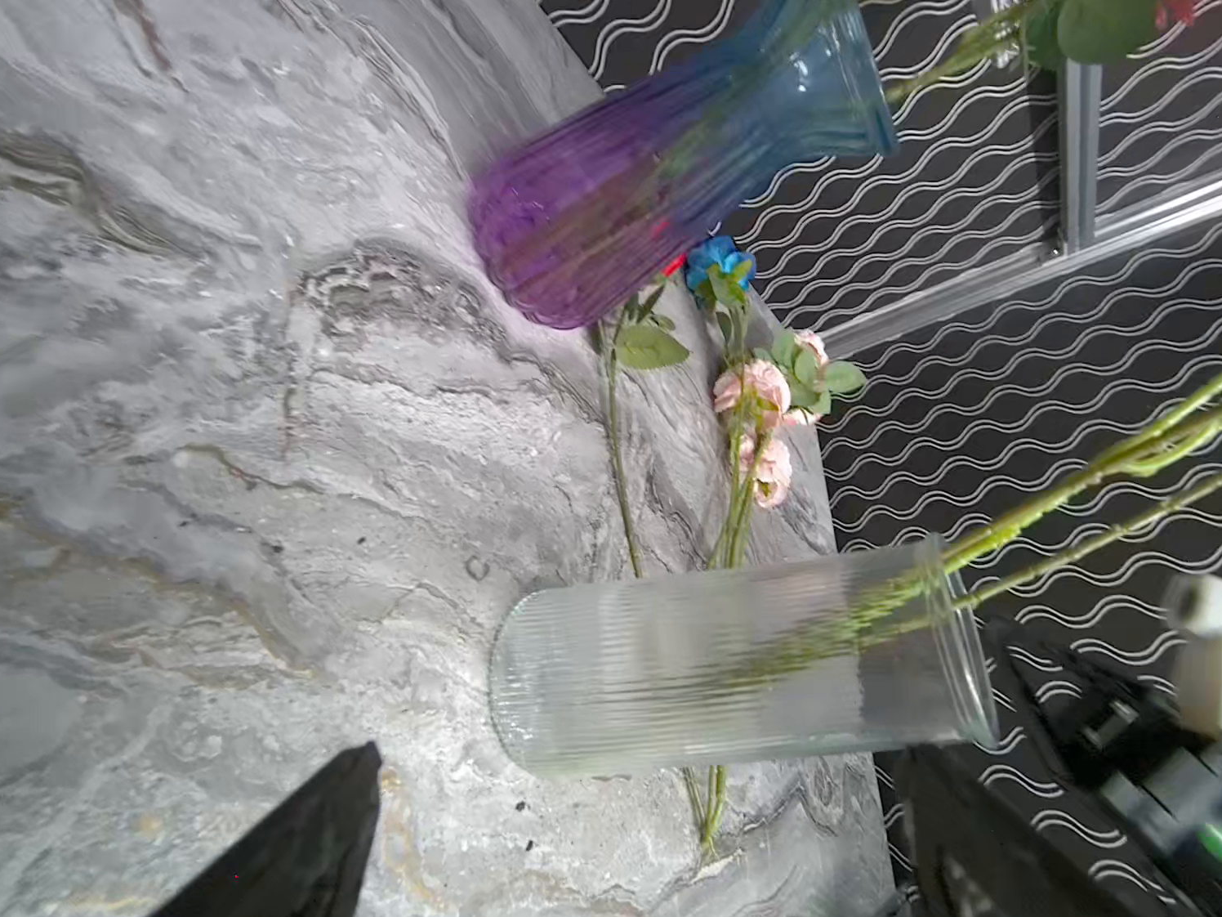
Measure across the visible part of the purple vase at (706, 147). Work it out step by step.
True size ≈ 21.5 cm
Opposite edges: (487, 273), (871, 53)
Size in pixels = √((871 - 487)² + (273 - 53)²) = 443 px
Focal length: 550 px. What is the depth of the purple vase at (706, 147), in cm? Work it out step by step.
Depth = focal length · true size / size in pixels = 550 · 21.5 / 443 = 26.7 cm
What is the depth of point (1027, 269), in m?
0.797
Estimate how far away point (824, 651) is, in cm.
19.9
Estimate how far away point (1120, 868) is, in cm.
56.9
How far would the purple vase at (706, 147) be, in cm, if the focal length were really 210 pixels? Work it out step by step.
Depth = focal length · true size / size in pixels = 210 · 21.5 / 443 = 10.2 cm
